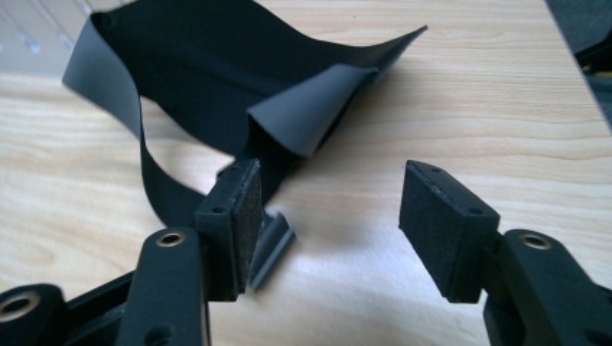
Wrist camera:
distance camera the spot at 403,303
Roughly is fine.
about 13 centimeters

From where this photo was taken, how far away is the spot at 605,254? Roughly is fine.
about 14 centimeters

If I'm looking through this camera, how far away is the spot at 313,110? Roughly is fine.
about 12 centimeters

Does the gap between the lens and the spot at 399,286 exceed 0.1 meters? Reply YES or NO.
YES

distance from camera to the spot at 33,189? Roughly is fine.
about 19 centimeters

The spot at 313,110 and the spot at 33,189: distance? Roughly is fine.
about 19 centimeters

